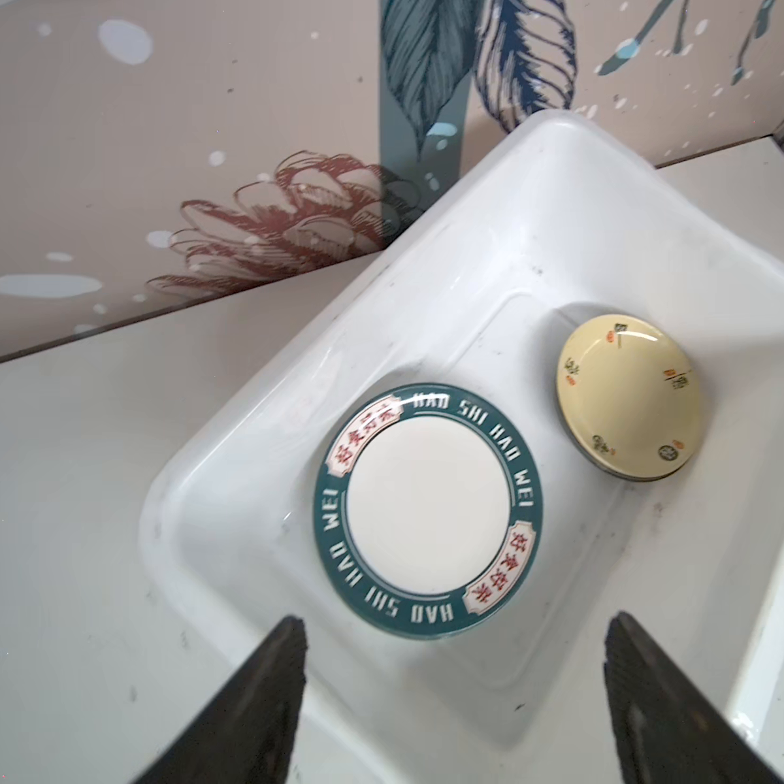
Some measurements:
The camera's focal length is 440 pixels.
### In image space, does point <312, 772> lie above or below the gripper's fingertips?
below

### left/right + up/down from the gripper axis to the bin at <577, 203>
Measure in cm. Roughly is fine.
right: 12, up: 4

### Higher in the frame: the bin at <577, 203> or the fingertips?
the bin at <577, 203>

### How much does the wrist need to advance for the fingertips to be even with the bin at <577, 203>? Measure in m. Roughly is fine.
0.37

